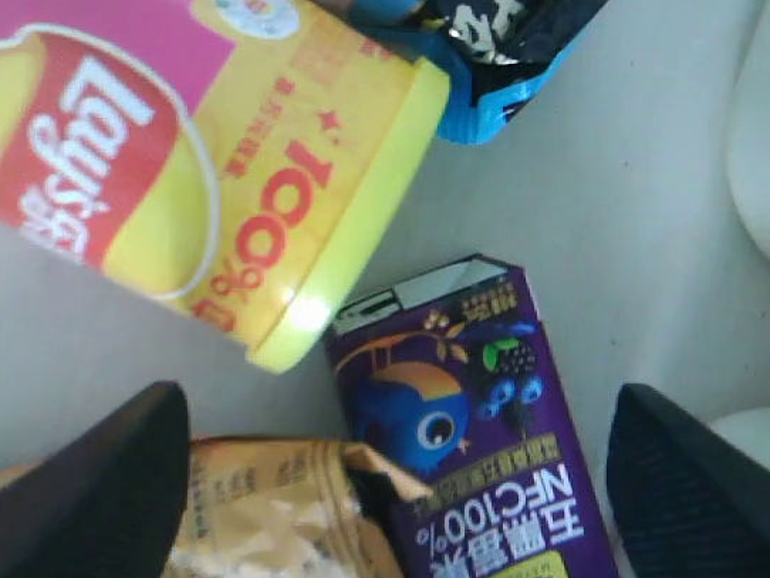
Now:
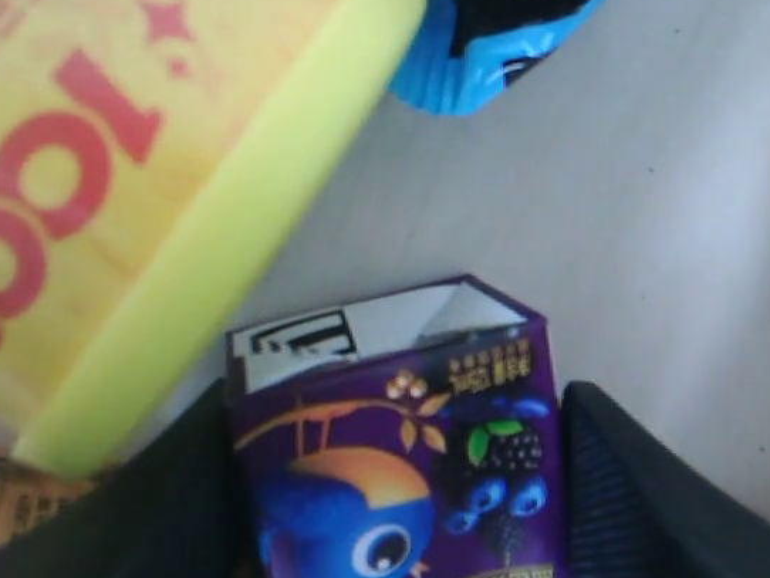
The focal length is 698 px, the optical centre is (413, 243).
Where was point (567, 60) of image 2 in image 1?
[552, 96]
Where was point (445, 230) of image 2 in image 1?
[481, 223]
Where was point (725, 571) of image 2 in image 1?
on the gripper
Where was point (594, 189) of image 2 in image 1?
[584, 183]
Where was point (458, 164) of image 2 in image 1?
[485, 176]
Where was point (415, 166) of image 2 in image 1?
[455, 181]
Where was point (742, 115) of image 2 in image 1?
[687, 118]
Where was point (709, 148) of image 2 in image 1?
[666, 144]
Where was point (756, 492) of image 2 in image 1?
[743, 396]
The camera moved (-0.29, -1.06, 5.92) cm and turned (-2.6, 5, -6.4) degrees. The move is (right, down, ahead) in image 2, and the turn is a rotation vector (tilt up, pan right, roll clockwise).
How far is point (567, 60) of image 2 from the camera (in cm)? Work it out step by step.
In image 1: (552, 96)
Lens distortion: small
Corrected for the turn = (552, 96) rotated by (2.6, -5, 6.4) degrees = (508, 78)
Disparity in x = 508 - 567 = -59 px
Pixels from centre = 508 - 413 = 95 px
Depth = (focal length * move right - pixels from centre * move ahead) / disparity = (698 * (-0.29) - 95 * 5.92) / (-59) = (-202.42 - 562.4) / (-59) = -764.82 / (-59) = 13.0 cm
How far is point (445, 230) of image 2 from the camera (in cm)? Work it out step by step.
In image 1: (481, 223)
Lens distortion: small
Corrected for the turn = (481, 223) rotated by (2.6, -5, 6.4) degrees = (424, 196)
Disparity in y = 196 - 230 = -34 px
Pixels from centre = 196 - 243 = -47 px
Depth = (focal length * move down - pixels from centre * move ahead) / disparity = (698 * (-1.06) - (-47) * 5.92) / (-34) = (-739.88 - (-278.24)) / (-34) = -461.64 / (-34) = 13.6 cm
